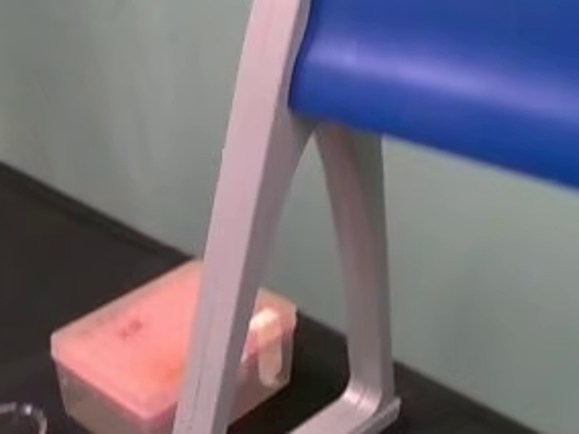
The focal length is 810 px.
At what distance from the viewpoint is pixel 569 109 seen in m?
0.24

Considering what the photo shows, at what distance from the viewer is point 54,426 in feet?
1.43

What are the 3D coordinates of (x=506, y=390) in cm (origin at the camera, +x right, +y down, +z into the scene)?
(20.6, 16.8, 79.9)

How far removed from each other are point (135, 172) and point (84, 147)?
0.410 ft

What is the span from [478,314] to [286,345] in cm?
37.9

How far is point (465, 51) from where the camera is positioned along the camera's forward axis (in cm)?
25.6

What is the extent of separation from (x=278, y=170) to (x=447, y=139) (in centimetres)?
6.8

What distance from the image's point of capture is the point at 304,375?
48.3cm

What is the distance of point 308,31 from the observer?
290mm

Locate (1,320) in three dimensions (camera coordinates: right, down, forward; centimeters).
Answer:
(-19.7, 7.1, 52.7)

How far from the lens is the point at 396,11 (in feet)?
0.88

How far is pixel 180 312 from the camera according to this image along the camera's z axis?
1.472 feet

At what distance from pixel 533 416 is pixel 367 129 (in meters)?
0.59

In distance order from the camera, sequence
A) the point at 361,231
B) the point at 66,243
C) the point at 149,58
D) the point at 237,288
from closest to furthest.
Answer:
the point at 237,288 → the point at 361,231 → the point at 66,243 → the point at 149,58

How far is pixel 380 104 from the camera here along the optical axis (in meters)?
0.27

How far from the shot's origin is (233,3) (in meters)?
0.88

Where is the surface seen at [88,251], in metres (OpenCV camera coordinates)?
(-0.156, 0.027, 0.613)

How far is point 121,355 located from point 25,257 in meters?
0.23

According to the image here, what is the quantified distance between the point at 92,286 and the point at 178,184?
1.650 ft

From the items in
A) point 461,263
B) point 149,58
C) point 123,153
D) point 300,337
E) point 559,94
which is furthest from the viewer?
point 123,153

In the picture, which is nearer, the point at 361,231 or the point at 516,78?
the point at 516,78

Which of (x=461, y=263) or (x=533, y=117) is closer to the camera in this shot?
(x=533, y=117)

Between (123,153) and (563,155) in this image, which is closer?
(563,155)
